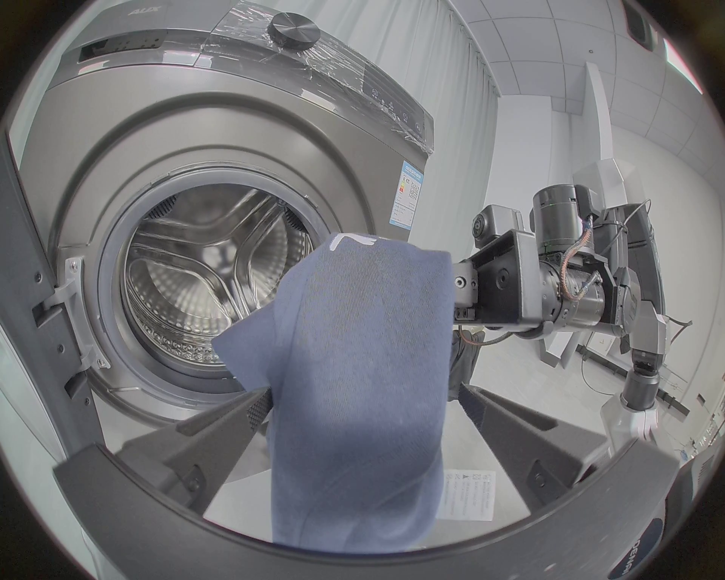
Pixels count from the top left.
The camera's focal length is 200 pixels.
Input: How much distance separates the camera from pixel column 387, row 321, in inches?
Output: 3.5 inches.
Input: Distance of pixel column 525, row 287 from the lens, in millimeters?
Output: 75 millimeters.
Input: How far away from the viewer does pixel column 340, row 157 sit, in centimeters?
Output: 21.7 centimeters.
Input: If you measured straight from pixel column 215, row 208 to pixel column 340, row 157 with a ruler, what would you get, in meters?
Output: 0.330 meters.
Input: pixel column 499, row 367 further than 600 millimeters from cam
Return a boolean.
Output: True
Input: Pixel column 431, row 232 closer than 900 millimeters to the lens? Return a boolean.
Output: False
